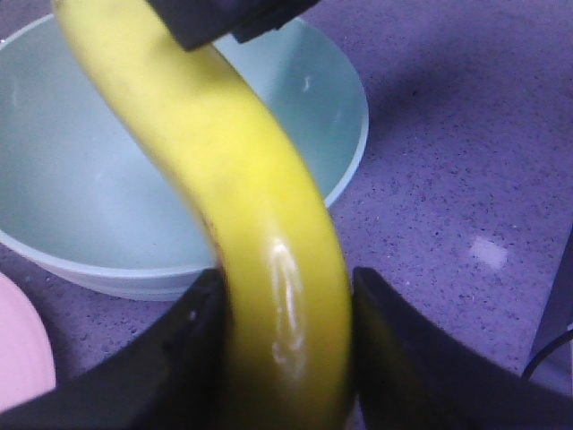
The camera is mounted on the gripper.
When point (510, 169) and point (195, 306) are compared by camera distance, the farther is point (510, 169).
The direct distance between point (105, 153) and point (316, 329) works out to 9.3 inches.
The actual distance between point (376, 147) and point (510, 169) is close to 4.1 inches.
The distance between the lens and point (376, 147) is 13.5 inches.
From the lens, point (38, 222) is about 8.7 inches away.
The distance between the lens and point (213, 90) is 4.4 inches.
